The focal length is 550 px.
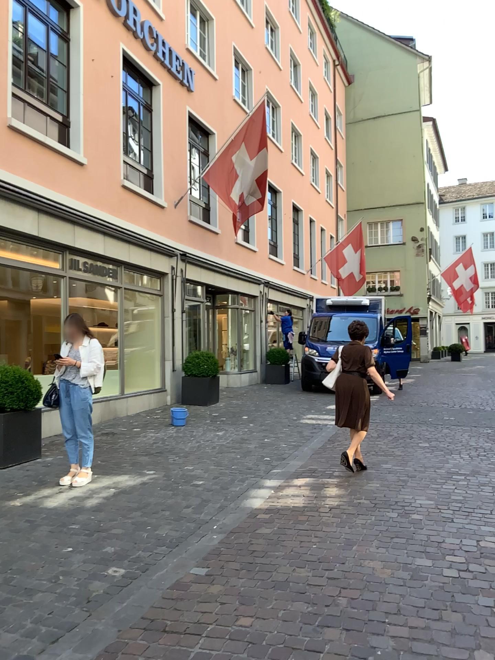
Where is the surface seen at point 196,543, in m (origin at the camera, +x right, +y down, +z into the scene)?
(-0.35, 1.45, 3.70)

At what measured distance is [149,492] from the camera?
16.0ft

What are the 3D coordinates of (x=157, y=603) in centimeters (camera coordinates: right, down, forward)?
(-48, 144, 288)

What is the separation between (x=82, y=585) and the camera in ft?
10.2

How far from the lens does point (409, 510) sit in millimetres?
4219

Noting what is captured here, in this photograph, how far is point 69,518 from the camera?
4.20m

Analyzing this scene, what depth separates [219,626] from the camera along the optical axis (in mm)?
2617

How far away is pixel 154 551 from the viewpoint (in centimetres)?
358

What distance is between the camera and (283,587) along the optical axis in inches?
118

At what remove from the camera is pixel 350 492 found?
4.72m

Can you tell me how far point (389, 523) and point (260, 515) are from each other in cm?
96

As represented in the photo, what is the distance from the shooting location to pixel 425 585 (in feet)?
9.79

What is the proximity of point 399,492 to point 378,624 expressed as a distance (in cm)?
218

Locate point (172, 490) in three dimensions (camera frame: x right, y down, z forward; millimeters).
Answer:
(-685, 1463, 4969)
